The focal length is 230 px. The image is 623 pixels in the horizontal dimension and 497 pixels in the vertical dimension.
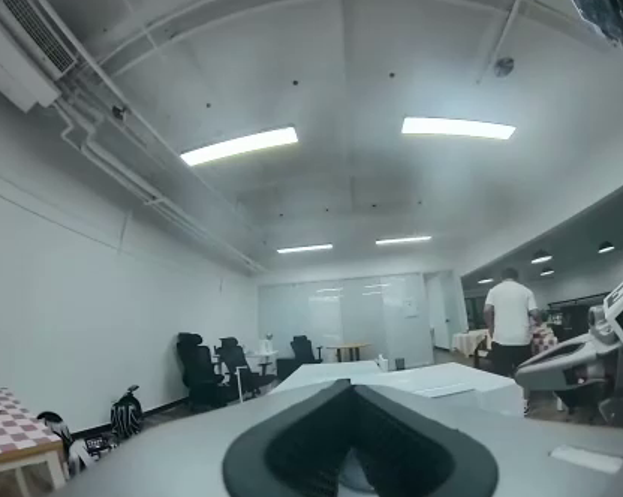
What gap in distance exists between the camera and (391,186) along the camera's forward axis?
173.60 inches

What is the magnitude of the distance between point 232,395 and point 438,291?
17.960 feet

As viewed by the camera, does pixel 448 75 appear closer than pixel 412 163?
Yes

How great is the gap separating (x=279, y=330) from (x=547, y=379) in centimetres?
616.3

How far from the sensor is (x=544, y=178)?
2.239 m

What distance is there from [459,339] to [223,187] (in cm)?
548.8

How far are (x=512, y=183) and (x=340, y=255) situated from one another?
4385 mm

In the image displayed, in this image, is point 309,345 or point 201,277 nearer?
point 201,277

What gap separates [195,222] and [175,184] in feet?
3.228

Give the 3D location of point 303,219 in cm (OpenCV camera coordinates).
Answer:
(-21.3, -73.8, 573.7)

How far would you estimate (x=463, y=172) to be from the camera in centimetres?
373.7

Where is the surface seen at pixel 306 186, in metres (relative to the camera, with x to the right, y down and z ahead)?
(-0.116, -1.222, 4.434)

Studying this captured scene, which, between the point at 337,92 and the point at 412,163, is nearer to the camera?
the point at 337,92

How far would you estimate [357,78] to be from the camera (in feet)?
7.575

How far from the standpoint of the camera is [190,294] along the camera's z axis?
3966 mm

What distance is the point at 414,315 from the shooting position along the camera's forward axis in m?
5.264

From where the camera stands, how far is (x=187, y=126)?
2.871 m

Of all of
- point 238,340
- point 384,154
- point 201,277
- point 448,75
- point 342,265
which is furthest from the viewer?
point 342,265

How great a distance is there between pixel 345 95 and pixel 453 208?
4140mm

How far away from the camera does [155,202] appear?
2784mm

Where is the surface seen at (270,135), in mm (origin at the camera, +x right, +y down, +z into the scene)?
(-404, -1063, 2062)

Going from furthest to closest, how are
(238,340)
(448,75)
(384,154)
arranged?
(238,340) > (384,154) > (448,75)

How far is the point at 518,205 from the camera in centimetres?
293.1
